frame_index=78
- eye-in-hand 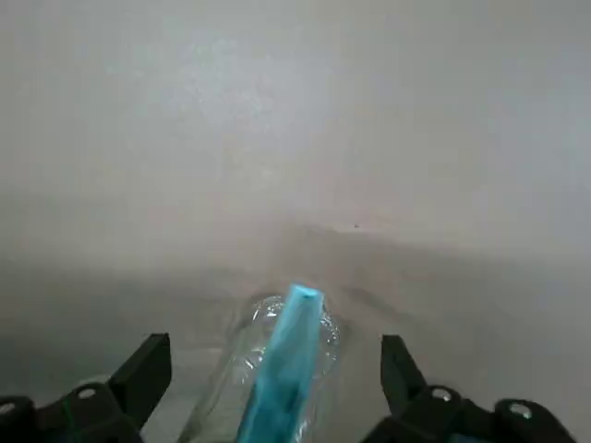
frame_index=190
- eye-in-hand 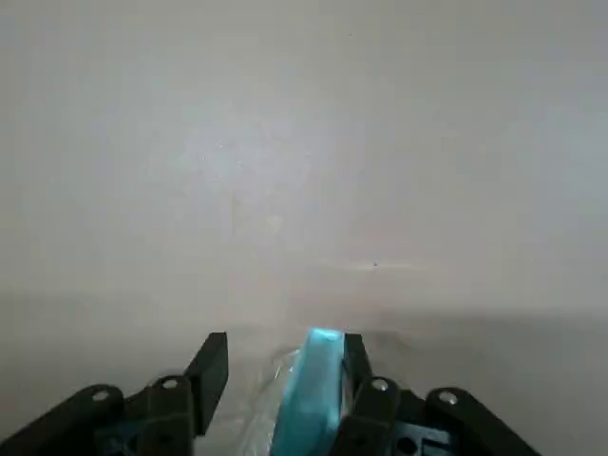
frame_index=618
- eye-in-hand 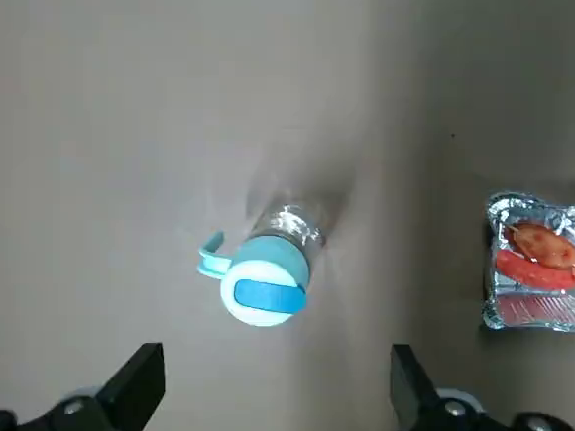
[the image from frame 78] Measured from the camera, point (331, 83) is ten inches away.
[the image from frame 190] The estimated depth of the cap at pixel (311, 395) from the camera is five inches.
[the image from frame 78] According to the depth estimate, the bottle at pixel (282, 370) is nine inches from the camera.
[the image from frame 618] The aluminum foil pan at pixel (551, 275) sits eighteen inches from the camera.
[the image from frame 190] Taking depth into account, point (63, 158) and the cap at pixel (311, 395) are eleven inches apart.
